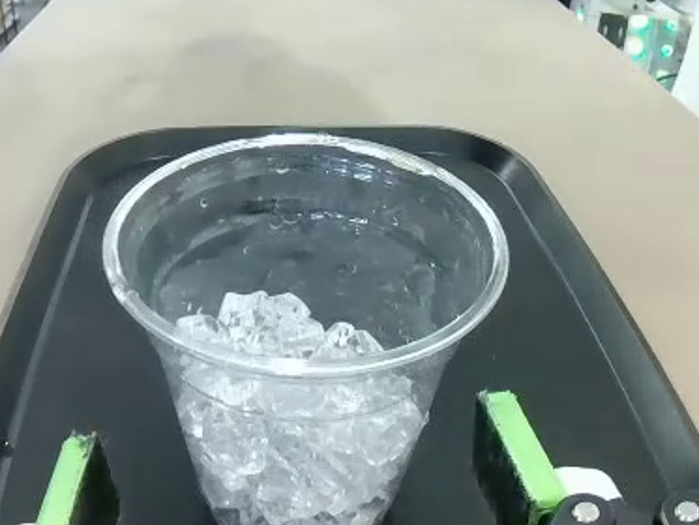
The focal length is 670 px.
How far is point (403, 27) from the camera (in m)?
0.616
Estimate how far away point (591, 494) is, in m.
0.101
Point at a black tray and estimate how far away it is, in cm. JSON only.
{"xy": [74, 364], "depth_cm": 26.3}
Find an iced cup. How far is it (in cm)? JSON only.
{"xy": [319, 229], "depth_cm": 19.8}
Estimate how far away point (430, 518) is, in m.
0.210
